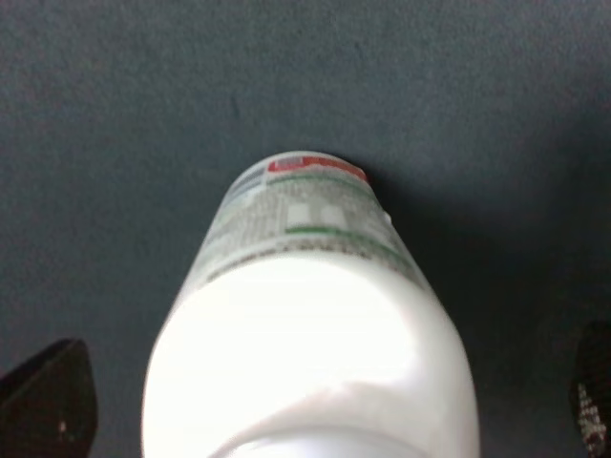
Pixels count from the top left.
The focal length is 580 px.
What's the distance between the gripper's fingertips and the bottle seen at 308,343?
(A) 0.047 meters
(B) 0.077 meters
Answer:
A
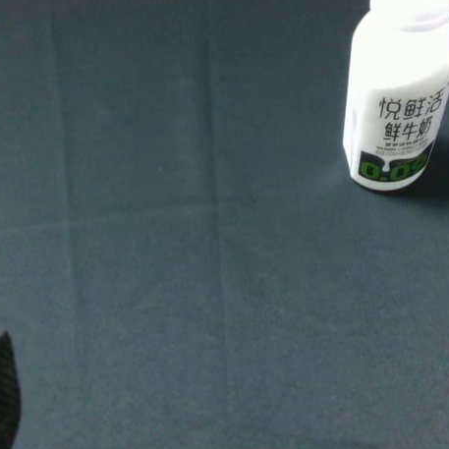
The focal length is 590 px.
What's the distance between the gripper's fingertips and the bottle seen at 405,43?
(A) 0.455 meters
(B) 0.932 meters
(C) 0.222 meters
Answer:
C
